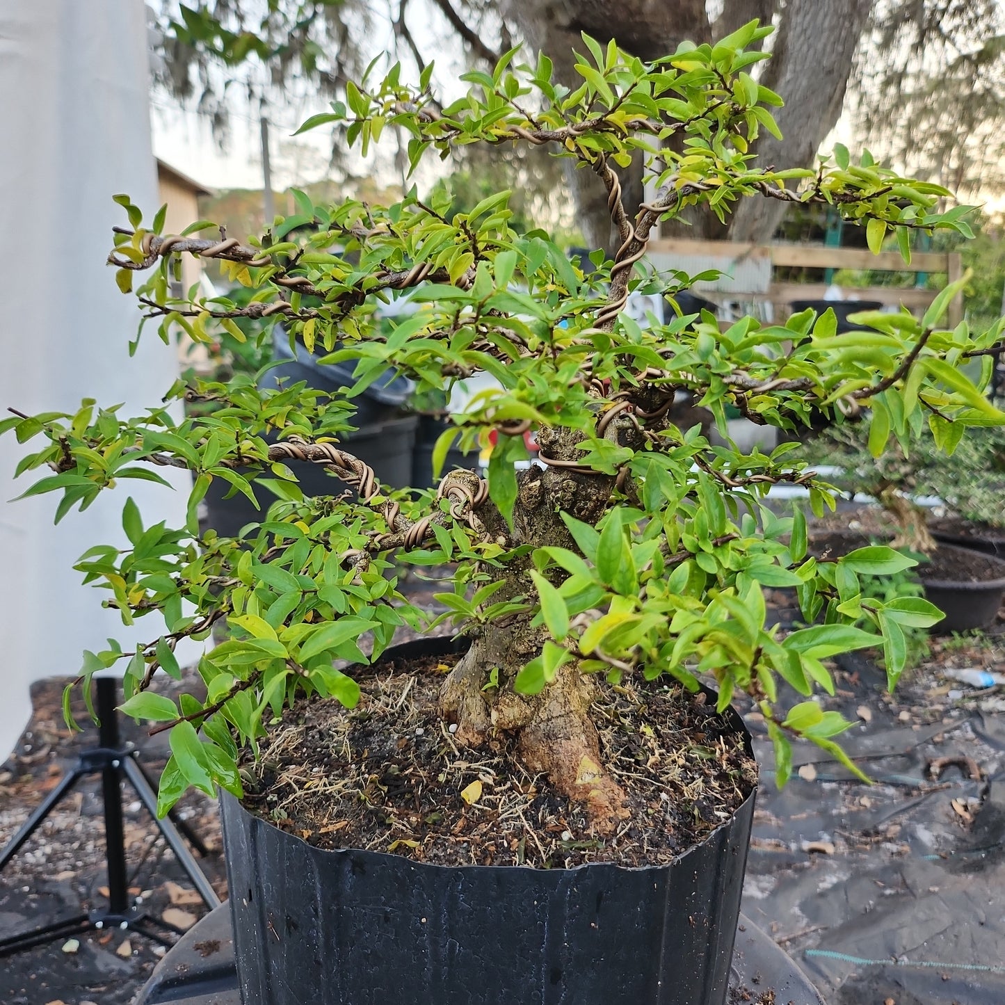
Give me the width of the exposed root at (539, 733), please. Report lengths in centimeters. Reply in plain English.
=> In reality, the exposed root at (539, 733) is 6 centimeters wide.
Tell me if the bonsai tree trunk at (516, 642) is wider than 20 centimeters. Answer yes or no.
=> no
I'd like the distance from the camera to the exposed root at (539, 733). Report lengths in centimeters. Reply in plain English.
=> From the viewpoint of this photo, the exposed root at (539, 733) is 59 centimeters away.
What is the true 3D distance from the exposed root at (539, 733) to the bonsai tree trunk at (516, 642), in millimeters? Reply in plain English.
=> The real-world distance between the exposed root at (539, 733) and the bonsai tree trunk at (516, 642) is approximately 52 millimeters.
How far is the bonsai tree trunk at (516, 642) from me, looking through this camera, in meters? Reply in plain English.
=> From the lens, the bonsai tree trunk at (516, 642) is about 0.61 meters away.
